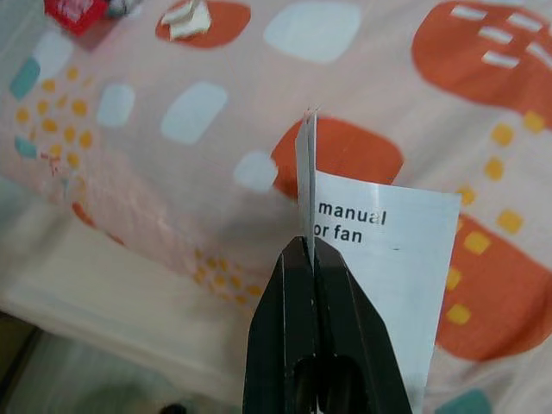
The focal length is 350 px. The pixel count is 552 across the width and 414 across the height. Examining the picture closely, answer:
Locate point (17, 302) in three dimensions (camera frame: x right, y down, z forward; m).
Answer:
(-0.279, 0.111, 0.373)

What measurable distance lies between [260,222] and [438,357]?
10.3cm

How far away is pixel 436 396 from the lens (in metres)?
0.141

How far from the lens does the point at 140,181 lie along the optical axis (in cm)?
23.5

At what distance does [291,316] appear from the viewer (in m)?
0.072

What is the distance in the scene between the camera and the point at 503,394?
0.137 metres

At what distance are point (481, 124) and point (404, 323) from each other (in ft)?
0.328

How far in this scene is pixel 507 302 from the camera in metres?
0.139

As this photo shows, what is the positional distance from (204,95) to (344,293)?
7.03 inches

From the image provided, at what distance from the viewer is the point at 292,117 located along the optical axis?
19.1cm

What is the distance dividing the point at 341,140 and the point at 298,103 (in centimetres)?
3.5

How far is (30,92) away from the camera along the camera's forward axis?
1.016ft

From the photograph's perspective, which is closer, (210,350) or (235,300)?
(235,300)

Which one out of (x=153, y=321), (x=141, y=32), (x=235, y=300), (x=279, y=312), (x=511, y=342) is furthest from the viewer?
(x=153, y=321)

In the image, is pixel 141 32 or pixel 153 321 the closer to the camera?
pixel 141 32

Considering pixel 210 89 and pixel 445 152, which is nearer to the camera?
pixel 445 152

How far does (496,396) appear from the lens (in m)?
0.138

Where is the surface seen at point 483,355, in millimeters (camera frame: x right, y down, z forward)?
(84, 63, 138)

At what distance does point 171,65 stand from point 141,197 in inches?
3.71

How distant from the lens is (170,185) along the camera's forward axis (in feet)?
0.725

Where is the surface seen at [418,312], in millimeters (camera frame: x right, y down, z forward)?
(55, 43, 131)

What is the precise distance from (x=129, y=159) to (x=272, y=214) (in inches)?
4.67

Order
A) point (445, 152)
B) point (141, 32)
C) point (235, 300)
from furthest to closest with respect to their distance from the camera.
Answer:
point (141, 32)
point (235, 300)
point (445, 152)
